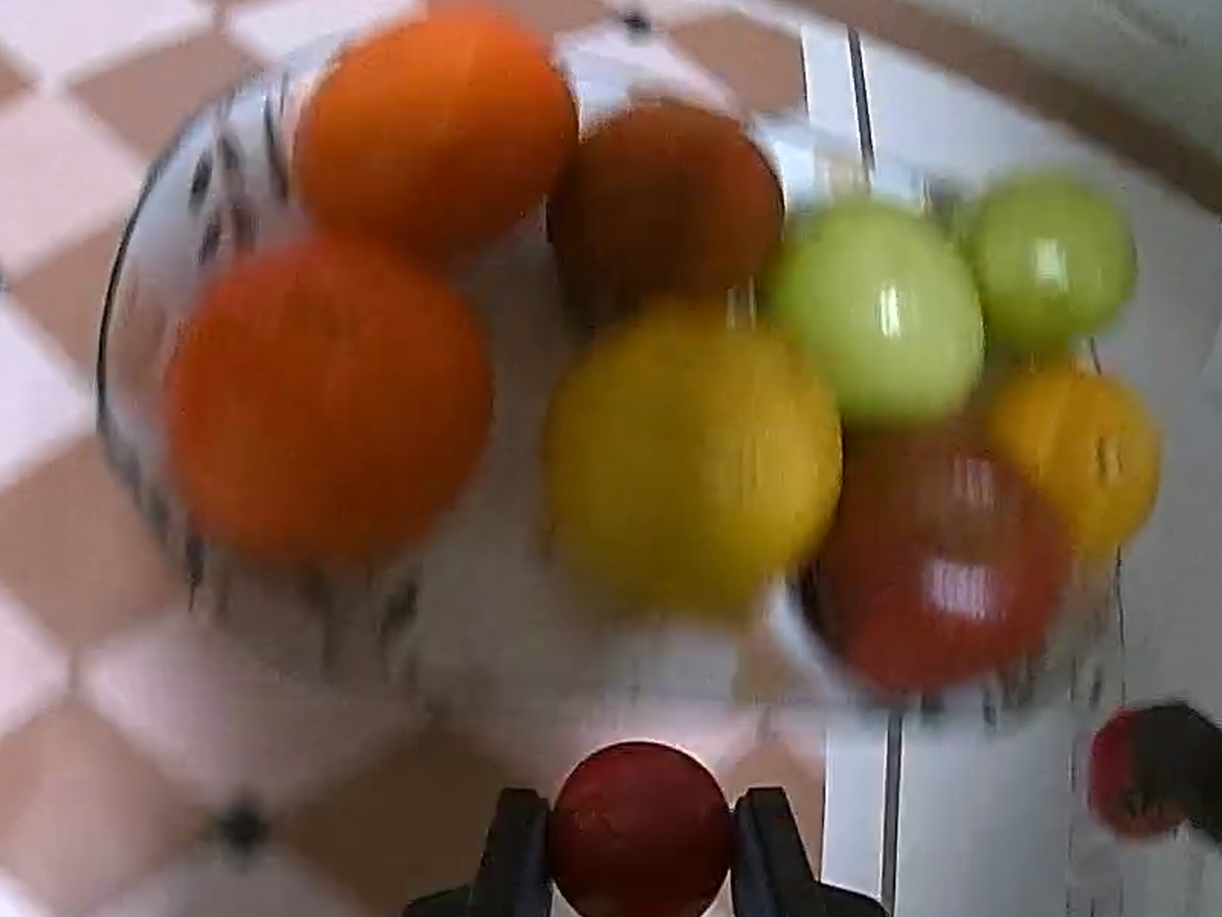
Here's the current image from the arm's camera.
**Question:** For someone standing in front of the camera and facing it, is the dark red apple at x=945, y=563 to their left or right?
**Answer:** left

**Question:** Would you need to add to the dark red apple at x=945, y=563's x-coordinate to reach the centre's x?
**Answer:** no

